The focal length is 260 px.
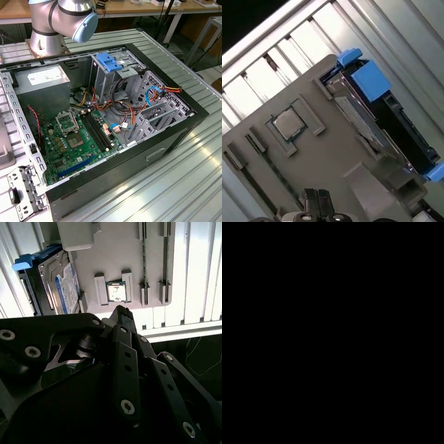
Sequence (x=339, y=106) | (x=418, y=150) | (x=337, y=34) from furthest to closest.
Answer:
(x=337, y=34) → (x=339, y=106) → (x=418, y=150)

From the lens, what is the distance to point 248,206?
349mm

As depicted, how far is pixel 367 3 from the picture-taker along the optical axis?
0.357 meters

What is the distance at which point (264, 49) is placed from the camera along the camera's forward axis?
34.2 centimetres

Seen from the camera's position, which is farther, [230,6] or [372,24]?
[230,6]

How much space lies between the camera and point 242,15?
3.619 feet

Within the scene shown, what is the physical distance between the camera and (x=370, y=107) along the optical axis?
20.3 centimetres

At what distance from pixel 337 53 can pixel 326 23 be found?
0.045 m

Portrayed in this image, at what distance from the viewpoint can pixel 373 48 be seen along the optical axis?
1.185ft

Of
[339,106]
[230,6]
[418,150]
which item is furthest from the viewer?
[230,6]

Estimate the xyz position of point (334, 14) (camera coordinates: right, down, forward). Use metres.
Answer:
(0.002, -0.135, 0.352)

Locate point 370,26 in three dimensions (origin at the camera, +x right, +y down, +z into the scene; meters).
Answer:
(0.051, -0.118, 0.359)

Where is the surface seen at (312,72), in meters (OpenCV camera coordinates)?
(-0.028, -0.052, 0.345)

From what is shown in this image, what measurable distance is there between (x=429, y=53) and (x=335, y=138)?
0.176 m

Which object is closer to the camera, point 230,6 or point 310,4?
point 310,4

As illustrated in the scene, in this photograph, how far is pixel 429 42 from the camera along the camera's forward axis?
369 mm

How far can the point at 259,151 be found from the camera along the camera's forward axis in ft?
1.026

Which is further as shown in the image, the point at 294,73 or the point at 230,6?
the point at 230,6

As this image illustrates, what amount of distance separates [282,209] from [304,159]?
0.074m

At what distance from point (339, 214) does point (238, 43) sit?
0.291 metres

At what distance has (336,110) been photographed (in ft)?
1.146

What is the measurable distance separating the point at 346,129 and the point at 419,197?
0.120m

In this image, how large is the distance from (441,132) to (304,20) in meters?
0.245
